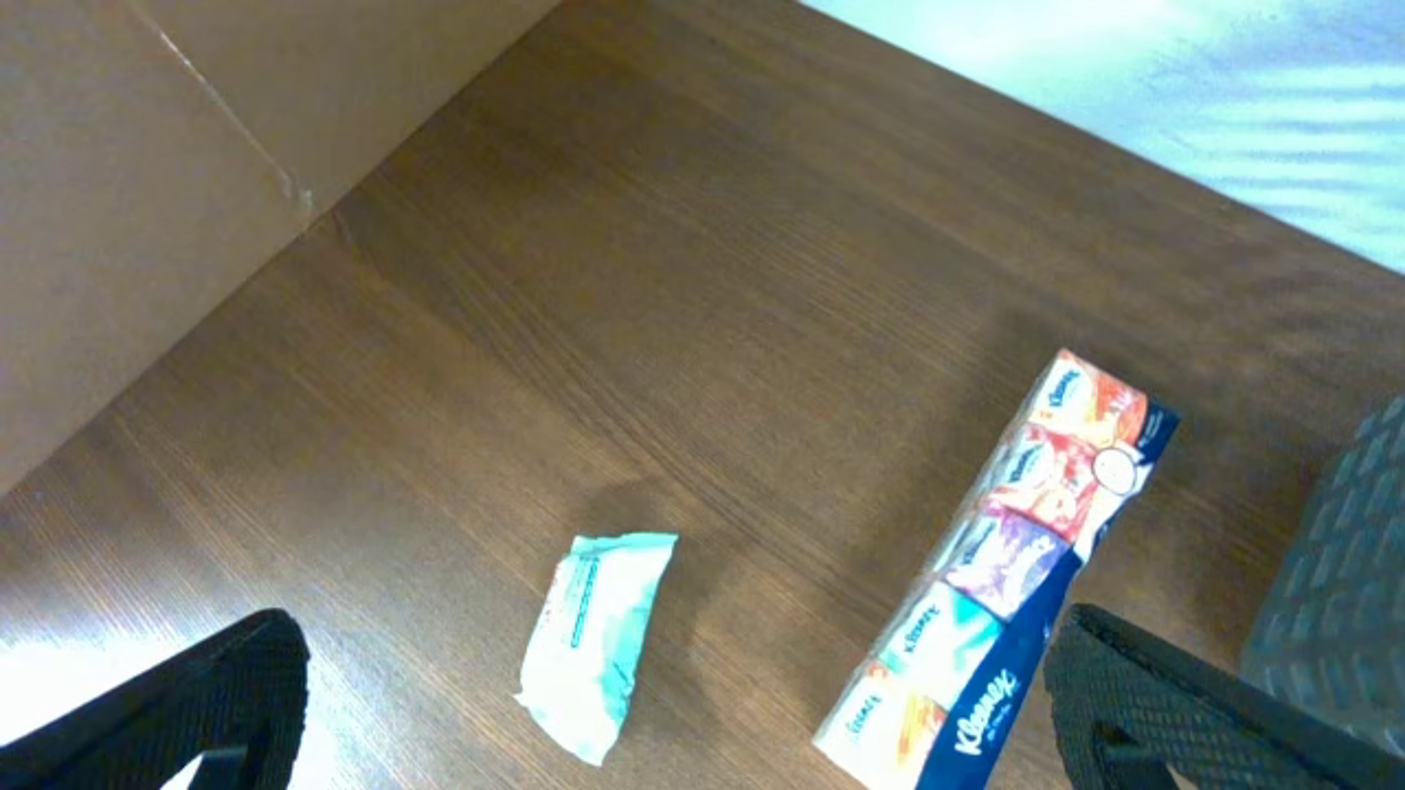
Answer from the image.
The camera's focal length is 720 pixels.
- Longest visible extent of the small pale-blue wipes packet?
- Somewhere around 11.4 cm.
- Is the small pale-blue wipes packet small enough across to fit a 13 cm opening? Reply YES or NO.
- YES.
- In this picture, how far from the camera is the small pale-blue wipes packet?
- Roughly 38.7 cm.
